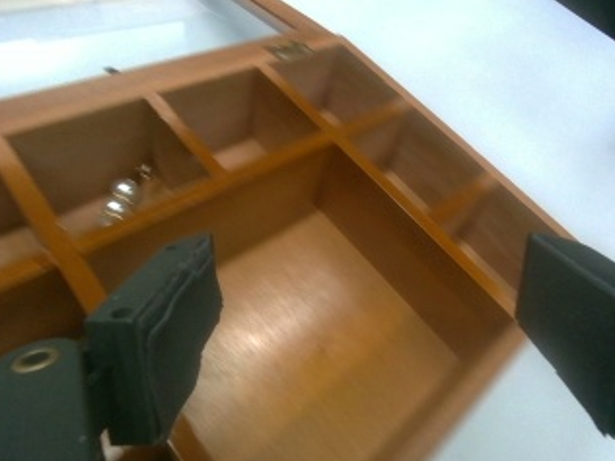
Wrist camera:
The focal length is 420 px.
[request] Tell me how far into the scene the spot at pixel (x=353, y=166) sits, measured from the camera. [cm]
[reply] about 20.3 cm
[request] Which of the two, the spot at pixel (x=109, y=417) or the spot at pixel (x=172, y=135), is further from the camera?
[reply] the spot at pixel (x=172, y=135)
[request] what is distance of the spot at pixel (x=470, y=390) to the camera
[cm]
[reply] about 14.7 cm
